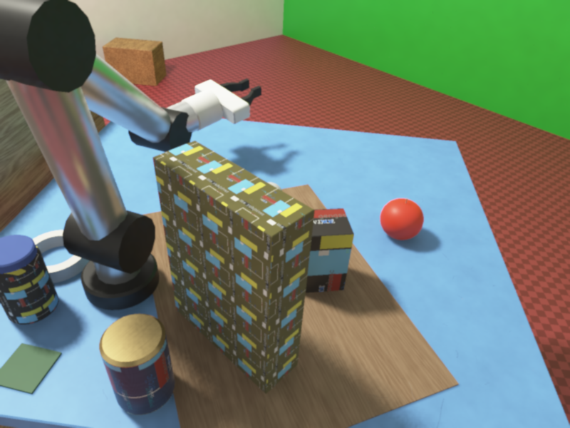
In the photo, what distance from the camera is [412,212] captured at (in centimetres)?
79.6

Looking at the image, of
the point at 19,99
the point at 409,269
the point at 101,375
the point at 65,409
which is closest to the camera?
the point at 19,99

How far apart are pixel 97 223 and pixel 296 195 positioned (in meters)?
0.449

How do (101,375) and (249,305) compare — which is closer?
(249,305)

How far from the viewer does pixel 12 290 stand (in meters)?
0.598

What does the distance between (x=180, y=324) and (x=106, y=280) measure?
0.131m

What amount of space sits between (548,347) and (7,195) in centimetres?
181.0

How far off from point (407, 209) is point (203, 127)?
18.02 inches

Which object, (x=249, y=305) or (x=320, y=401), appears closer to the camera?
(x=249, y=305)

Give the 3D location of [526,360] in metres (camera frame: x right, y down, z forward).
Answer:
(0.352, 0.213, 0.640)

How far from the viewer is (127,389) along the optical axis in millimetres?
507

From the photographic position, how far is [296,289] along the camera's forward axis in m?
0.499

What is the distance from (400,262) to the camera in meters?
0.792

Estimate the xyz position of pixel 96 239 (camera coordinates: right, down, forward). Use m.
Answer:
(-0.261, 0.035, 0.607)

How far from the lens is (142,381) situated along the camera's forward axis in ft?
1.651

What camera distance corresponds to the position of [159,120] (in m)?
0.780

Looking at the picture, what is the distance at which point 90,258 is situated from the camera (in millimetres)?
630
